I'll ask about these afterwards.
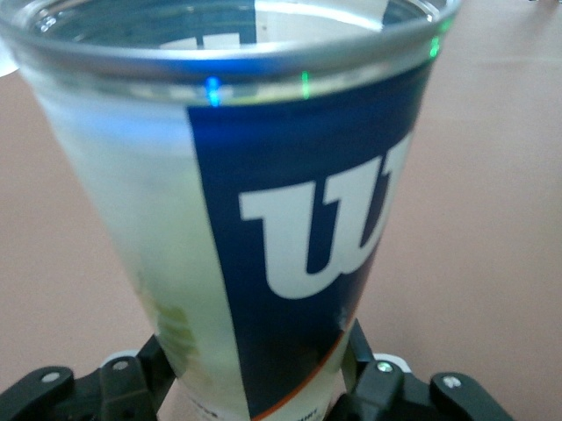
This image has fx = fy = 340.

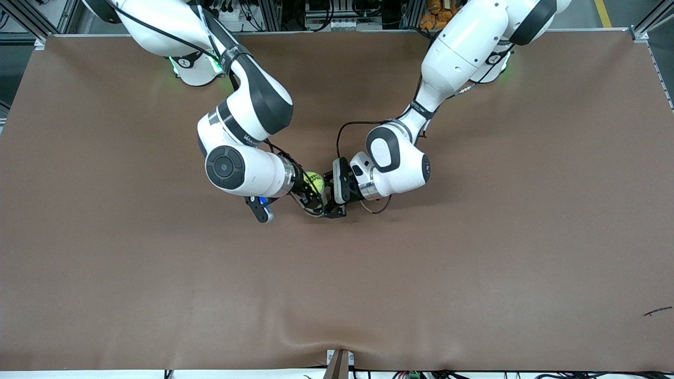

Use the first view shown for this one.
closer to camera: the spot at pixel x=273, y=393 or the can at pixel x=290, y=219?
The can at pixel x=290, y=219.

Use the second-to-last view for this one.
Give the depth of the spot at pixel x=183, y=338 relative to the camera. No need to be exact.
0.08 m.

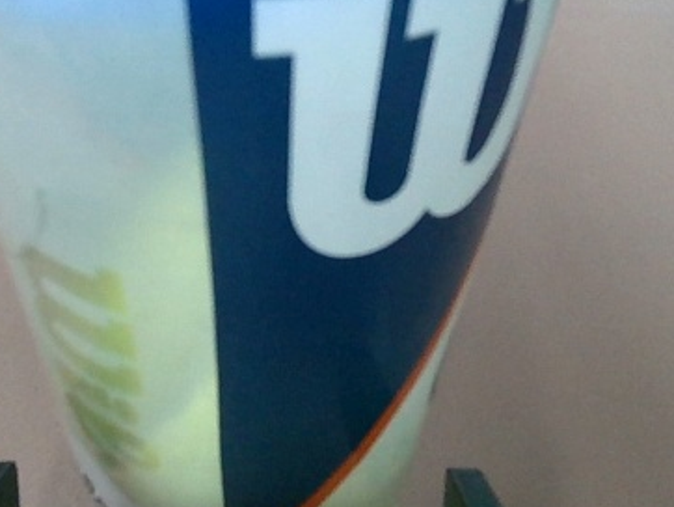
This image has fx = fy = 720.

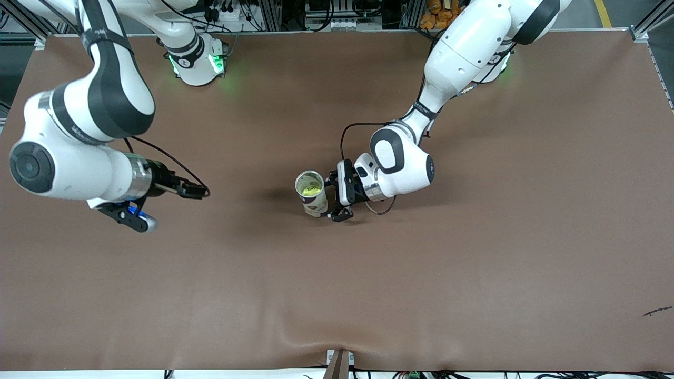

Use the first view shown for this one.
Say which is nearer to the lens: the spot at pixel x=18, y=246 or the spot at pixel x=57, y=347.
The spot at pixel x=57, y=347.

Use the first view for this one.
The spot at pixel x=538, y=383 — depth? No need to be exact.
0.21 m.

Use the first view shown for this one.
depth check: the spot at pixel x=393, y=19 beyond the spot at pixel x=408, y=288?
Nope.

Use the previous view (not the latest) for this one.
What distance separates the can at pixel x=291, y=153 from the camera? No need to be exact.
0.07 m.

